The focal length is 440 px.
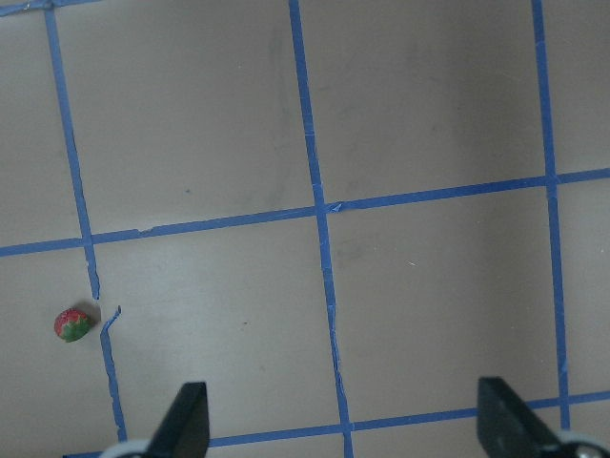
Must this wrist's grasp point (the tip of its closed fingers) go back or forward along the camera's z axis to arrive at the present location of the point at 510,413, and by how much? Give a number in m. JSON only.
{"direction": "back", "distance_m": 0.039}

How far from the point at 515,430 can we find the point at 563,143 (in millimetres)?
405

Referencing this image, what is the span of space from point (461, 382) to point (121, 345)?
364 mm

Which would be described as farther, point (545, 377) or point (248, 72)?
point (545, 377)

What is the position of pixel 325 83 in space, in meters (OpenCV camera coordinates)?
(0.019, -0.145, 0.436)

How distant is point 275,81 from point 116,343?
1.044 ft

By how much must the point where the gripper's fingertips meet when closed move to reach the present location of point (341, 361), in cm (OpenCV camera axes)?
(2.5, 8.1, 30.9)

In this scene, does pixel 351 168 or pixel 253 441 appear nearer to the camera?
pixel 351 168

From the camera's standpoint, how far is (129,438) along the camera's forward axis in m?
0.482

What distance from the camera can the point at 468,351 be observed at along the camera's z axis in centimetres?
46.7

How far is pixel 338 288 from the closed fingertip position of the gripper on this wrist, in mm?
301

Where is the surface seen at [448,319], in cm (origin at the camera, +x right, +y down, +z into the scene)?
(14.9, 9.3, 46.3)

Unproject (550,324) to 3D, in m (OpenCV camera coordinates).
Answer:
(0.256, 0.099, 0.463)

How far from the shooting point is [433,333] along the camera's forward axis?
18.32 inches

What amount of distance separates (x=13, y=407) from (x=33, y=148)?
282 millimetres

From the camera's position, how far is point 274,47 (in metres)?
0.433

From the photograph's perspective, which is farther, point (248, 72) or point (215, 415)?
point (215, 415)

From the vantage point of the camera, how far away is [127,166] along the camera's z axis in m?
0.447

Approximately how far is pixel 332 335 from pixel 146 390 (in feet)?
0.685

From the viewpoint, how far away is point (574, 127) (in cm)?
43.9

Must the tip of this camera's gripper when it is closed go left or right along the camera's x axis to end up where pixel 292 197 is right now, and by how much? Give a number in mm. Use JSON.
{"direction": "left", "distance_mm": 27}

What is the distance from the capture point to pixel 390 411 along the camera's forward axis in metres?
0.476

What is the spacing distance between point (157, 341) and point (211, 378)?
6.9cm

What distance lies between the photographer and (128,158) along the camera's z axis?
447 mm

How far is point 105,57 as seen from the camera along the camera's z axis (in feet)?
1.427
